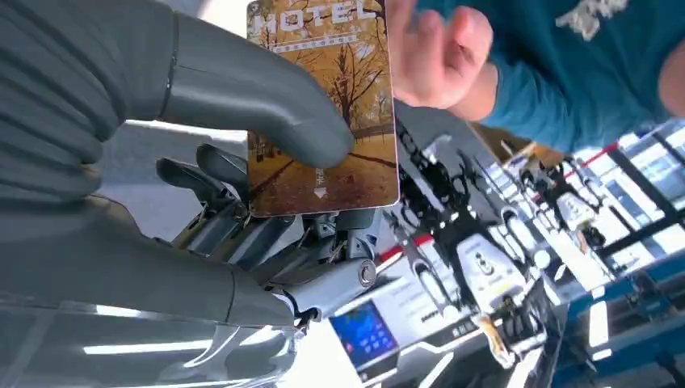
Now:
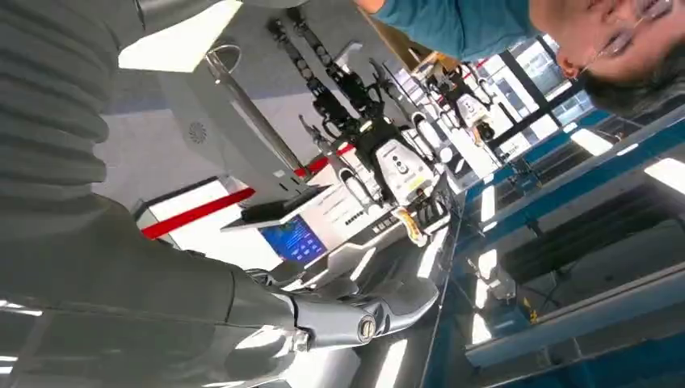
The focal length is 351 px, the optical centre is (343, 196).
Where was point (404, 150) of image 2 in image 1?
[490, 248]
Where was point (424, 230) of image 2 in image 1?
[511, 347]
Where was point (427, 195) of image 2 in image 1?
[517, 304]
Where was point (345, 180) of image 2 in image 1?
[419, 274]
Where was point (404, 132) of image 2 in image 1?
[491, 228]
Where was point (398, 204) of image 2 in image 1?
[480, 309]
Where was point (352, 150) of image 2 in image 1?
[430, 242]
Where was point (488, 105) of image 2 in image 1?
[596, 207]
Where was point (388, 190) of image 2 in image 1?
[468, 291]
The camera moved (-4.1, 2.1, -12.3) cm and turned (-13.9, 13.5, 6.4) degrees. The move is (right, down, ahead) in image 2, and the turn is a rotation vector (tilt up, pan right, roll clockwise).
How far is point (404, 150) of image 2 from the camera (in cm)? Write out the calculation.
Match in image 1: (490, 248)
Lens distortion: small
Corrected for the turn = (490, 248) rotated by (13.9, -13.5, -6.4) degrees = (400, 150)
Disparity in x = 400 - 404 = -4 px, too small to triangulate
Depth: about 210.4 cm
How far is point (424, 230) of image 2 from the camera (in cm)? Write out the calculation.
Match in image 1: (511, 347)
Lens distortion: small
Corrected for the turn = (511, 347) rotated by (13.9, -13.5, -6.4) degrees = (420, 234)
Disparity in x = 420 - 424 = -4 px, too small to triangulate
Depth: about 221.0 cm
